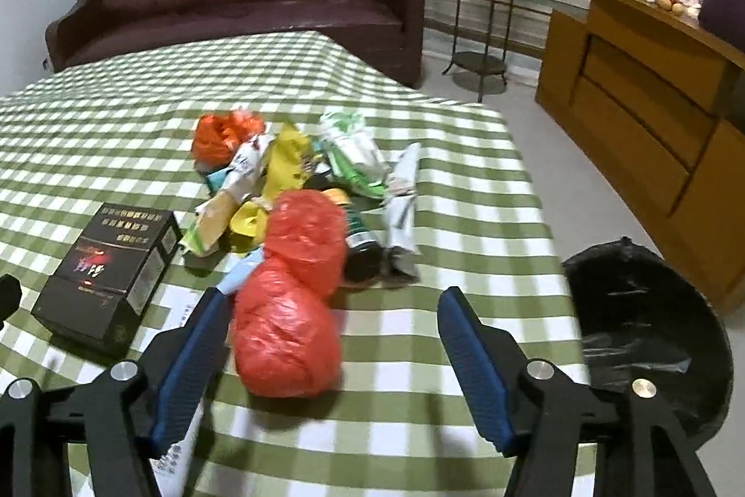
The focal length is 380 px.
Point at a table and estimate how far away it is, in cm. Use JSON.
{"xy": [41, 145], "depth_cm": 31.5}
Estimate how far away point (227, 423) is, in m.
0.135
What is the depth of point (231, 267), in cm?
20.1
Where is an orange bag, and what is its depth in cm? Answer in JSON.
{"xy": [225, 133], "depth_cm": 26.2}
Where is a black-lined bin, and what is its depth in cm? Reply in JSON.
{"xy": [651, 332], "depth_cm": 28.2}
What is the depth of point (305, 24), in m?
1.534
